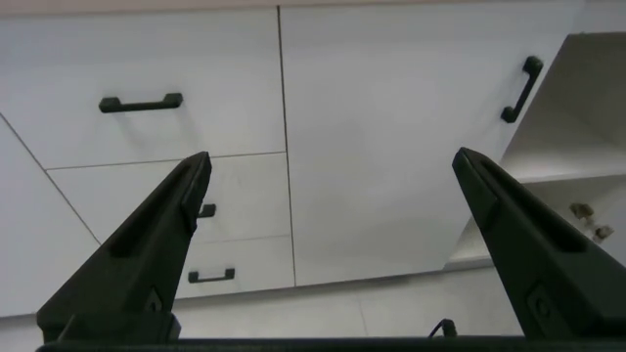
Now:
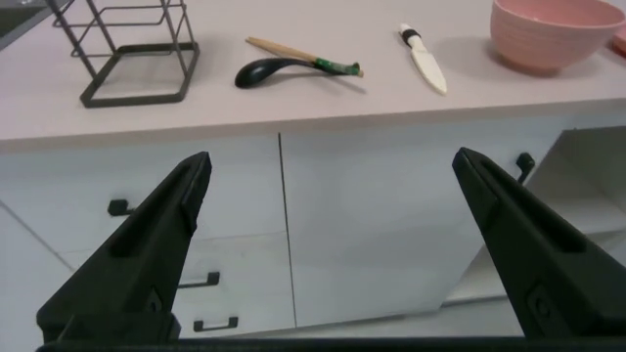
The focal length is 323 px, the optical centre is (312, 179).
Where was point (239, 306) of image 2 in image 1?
[236, 256]
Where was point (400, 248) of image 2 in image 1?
[404, 182]
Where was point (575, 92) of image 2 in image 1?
out of view
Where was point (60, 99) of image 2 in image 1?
out of view
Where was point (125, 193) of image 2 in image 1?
[117, 90]
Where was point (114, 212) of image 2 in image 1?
[106, 109]
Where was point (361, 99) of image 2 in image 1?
out of view
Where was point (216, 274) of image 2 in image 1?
[212, 206]
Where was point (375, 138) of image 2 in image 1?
[377, 24]
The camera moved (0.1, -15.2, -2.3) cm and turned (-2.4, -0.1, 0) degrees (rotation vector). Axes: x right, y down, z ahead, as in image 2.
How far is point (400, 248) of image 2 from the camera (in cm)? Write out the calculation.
Match in image 1: (404, 182)
Lens distortion: small
With the camera's turn undone = (404, 182) rotated by (2.4, 0.1, 0) degrees = (405, 168)
Parallax in y = 168 - 248 = -80 px
Pixels from centre = 168 - 179 = -11 px
Depth = (focal length × move down - pixels from centre × move ahead) / parallax = (323 × (-15.2) - (-11) × (-2.3)) / (-80) = (-4909.6 - 25.3) / (-80) = -4934.9 / (-80) = 61.7 cm
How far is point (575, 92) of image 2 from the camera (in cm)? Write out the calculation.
Match in image 1: out of view, so can't triangulate
Estimated depth ≈ 40.1 cm
